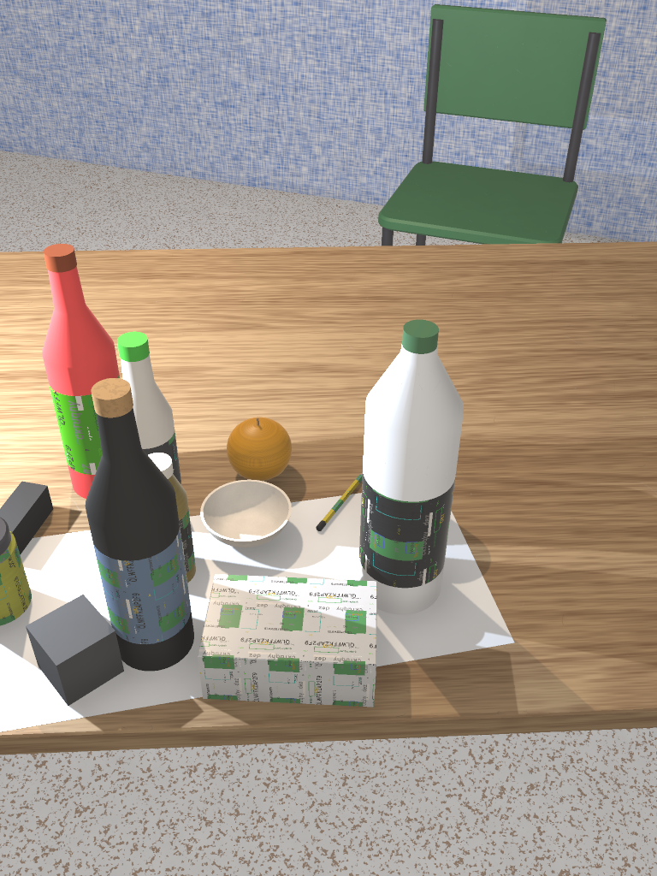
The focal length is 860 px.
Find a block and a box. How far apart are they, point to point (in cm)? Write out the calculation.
Block: at (75, 648), depth ≈ 77.2 cm
Box: at (290, 641), depth ≈ 77.6 cm
Difference in the image plane ≈ 19.2 cm
Depth difference = 77.6 − 77.2 = 0.4 cm
Distance = √(difference in the image plane² + depth difference²) = √(19.2² + 0.4²) = 19.2 cm
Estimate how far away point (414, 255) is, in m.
1.534
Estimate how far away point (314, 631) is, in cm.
78.4
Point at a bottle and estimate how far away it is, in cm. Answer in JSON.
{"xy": [75, 366], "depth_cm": 90.2}
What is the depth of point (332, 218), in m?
3.178
